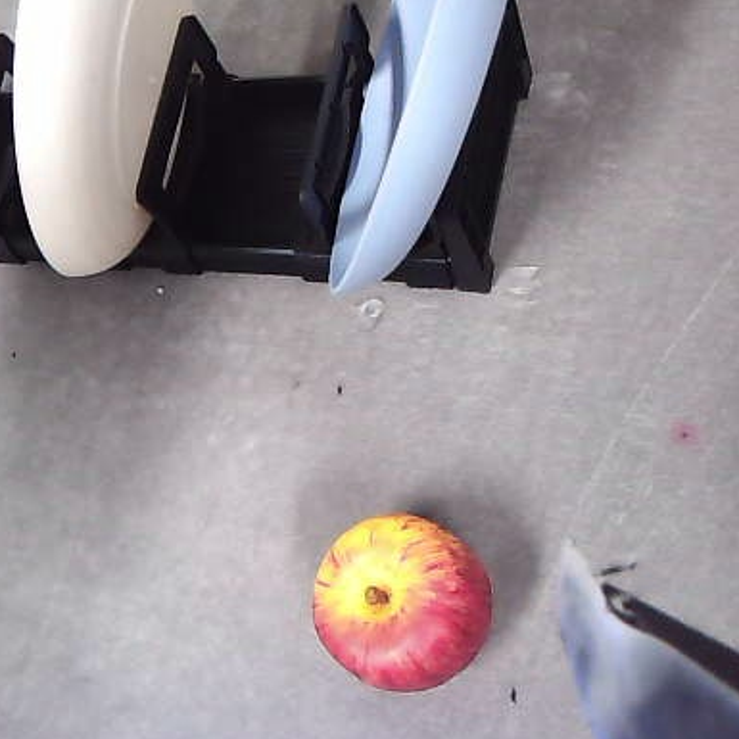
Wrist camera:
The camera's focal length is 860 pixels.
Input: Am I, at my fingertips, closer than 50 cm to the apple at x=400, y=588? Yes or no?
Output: Yes
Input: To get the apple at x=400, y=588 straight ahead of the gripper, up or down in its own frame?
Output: In the end effector's frame, the vertical direction toward the apple at x=400, y=588 is down.
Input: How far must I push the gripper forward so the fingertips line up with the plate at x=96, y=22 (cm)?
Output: 25.3 cm from the fingertips.
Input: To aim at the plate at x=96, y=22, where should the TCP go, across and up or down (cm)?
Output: The offset is 6.6 cm left and 9.5 cm up.
